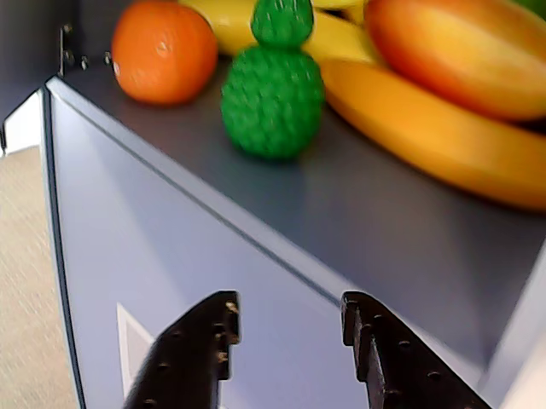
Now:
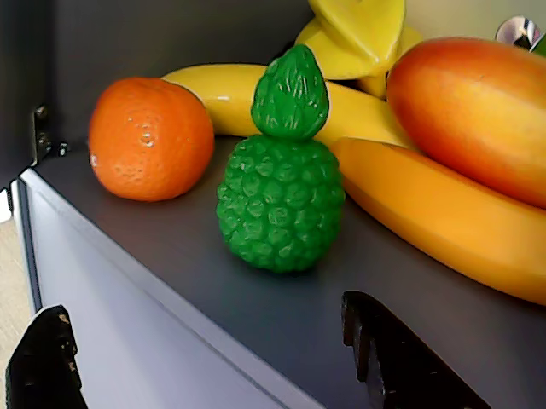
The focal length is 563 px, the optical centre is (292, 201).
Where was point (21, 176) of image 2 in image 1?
[47, 85]
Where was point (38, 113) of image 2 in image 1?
[66, 29]
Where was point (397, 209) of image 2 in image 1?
[368, 113]
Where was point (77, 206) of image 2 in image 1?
[100, 108]
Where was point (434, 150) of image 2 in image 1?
[401, 66]
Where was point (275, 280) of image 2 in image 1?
[266, 164]
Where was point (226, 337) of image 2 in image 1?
[227, 201]
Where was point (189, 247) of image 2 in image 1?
[197, 139]
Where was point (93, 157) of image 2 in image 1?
[116, 65]
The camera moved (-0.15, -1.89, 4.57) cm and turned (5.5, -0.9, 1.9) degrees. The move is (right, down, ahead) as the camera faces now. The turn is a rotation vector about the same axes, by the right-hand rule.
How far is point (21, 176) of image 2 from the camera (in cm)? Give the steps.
Same point in image 1: (47, 85)
Lens distortion: too large to triangulate
Depth by eye ≈ 27.7 cm
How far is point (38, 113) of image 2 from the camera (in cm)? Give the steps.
Same point in image 1: (66, 29)
Lens distortion: too large to triangulate
Depth by eye ≈ 25.7 cm
